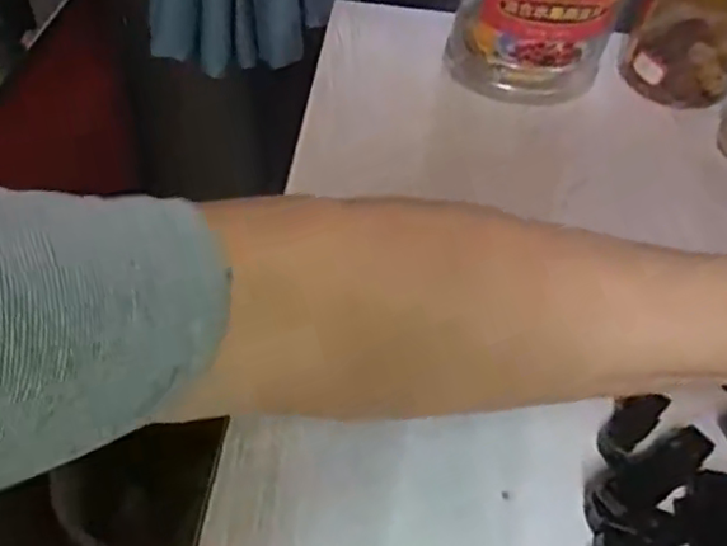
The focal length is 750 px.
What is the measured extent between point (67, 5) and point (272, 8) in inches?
8.40

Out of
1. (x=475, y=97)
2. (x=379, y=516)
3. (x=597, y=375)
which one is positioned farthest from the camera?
(x=475, y=97)

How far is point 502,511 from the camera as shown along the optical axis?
1.269 ft

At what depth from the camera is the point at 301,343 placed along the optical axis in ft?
0.88

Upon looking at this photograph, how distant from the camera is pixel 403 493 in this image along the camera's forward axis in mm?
379

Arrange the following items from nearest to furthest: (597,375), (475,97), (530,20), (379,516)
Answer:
(597,375) < (379,516) < (530,20) < (475,97)

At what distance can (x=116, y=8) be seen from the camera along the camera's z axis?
0.73m

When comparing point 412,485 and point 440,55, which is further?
point 440,55

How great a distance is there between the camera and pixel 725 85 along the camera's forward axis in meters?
0.58

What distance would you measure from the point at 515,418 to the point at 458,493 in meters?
0.05

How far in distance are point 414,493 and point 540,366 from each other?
0.13 m

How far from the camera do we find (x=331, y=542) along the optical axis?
36.3 cm

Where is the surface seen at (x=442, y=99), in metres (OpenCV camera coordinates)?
(0.063, -0.140, 0.605)

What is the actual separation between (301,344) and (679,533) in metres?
0.23

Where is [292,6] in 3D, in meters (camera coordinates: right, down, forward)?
(-0.071, -0.268, 0.738)

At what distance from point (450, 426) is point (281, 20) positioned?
0.49 metres

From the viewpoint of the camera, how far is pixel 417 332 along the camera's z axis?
0.876ft

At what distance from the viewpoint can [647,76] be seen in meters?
0.60

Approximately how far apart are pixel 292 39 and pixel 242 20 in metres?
0.06

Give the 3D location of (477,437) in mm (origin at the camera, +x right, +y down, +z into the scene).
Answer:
(58, 85, 402)

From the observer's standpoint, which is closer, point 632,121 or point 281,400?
point 281,400

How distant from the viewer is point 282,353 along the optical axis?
0.27m

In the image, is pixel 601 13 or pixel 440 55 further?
pixel 440 55
